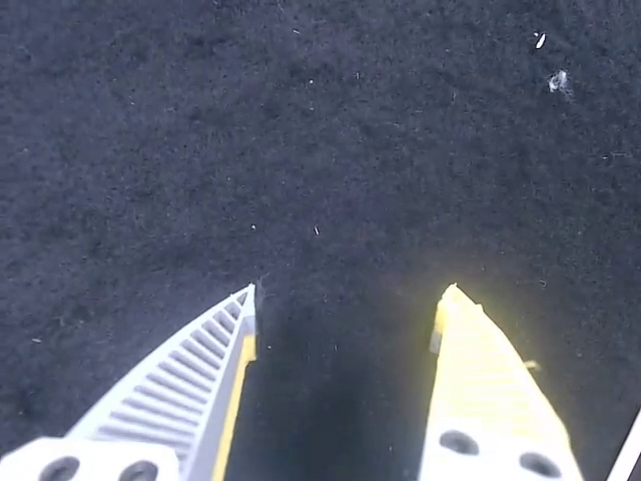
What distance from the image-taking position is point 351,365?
5.74 inches

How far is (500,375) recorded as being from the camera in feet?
0.311

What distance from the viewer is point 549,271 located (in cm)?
18.1

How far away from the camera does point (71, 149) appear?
145 mm

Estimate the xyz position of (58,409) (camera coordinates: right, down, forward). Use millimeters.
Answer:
(-71, 50, 130)

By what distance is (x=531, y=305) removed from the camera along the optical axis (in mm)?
175

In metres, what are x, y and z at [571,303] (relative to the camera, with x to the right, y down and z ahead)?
(0.102, 0.027, 0.178)

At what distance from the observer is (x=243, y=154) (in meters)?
0.155

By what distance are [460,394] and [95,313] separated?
0.103 m

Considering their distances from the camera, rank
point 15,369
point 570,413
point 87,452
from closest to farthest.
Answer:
point 87,452 < point 15,369 < point 570,413

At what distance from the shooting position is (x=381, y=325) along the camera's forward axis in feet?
0.487

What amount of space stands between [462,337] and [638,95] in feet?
0.494

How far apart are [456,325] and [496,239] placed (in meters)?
0.077

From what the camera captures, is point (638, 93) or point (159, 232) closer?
point (159, 232)

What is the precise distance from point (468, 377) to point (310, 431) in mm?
65

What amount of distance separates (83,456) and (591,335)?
0.175m

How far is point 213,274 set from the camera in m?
0.141

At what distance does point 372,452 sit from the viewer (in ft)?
0.475

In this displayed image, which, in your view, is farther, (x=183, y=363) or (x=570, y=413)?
(x=570, y=413)

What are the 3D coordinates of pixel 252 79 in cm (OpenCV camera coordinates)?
(-1.9, -5.3, 15.7)

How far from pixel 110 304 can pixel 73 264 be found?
0.64 inches

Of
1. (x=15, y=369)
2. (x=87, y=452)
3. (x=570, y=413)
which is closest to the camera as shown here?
(x=87, y=452)
